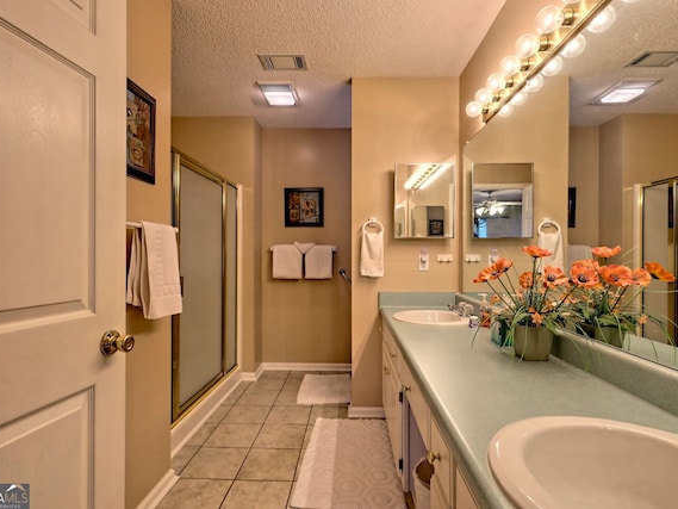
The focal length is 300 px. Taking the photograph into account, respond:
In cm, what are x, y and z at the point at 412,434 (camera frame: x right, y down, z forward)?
(34, 84, 142)

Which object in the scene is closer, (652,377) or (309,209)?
(652,377)

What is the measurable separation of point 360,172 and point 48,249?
6.09 ft

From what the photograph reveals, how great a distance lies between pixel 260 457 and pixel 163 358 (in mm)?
837

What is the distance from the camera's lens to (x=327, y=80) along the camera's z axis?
2.28 metres

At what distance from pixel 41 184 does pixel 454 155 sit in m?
2.25

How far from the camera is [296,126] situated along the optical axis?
10.3 ft

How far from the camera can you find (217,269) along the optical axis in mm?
2513

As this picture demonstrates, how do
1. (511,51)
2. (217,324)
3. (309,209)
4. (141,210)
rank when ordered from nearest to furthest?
(141,210) → (511,51) → (217,324) → (309,209)

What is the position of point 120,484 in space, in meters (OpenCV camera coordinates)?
(-0.65, 0.68, 0.89)

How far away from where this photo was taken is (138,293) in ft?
4.21

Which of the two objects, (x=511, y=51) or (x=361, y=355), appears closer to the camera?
(x=511, y=51)

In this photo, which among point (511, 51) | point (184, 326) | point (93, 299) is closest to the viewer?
point (93, 299)

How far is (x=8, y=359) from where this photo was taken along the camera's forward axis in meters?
0.59

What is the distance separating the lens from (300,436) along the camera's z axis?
6.52ft

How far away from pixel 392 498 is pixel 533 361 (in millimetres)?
988

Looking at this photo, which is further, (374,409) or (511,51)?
(374,409)

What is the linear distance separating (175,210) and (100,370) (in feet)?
4.11

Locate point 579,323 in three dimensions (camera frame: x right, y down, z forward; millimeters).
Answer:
(842, 243, 1071)

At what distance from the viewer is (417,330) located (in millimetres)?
1525

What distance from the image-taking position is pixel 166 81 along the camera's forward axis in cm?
153

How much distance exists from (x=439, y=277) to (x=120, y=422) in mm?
1961

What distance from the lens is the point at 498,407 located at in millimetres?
765
